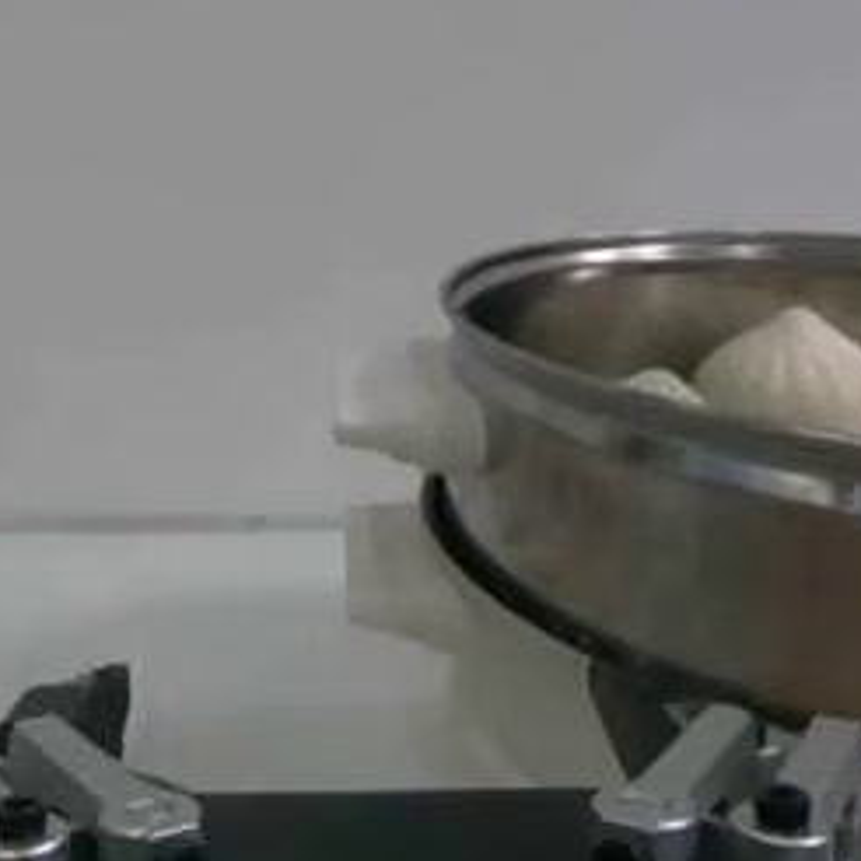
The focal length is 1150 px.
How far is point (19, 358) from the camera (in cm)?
68.7
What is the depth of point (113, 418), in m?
0.701
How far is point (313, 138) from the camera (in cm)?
65.7
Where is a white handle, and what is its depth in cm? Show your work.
Location: (407, 418)
Edge pixels: (341, 404), (477, 404)
Size in pixels = 477 - 341 = 136 px
Physical size ≈ 4.1 cm
Distance from the camera = focal length * physical size / size in pixels = 1150 * 4.1 / 136 = 34.7 cm
